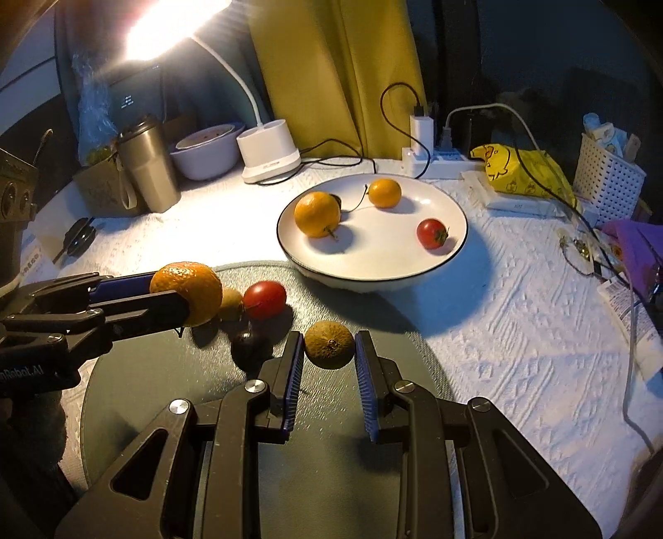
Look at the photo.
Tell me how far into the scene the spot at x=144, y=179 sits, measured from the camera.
The depth is 31.3cm.

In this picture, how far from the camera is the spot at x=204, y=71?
I'd estimate 35.8cm.

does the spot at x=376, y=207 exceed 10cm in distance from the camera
yes

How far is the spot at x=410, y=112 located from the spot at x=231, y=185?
30.9cm or so.

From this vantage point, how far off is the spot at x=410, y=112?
Approximately 31.6cm.

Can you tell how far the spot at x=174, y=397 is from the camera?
That's 14.7cm.

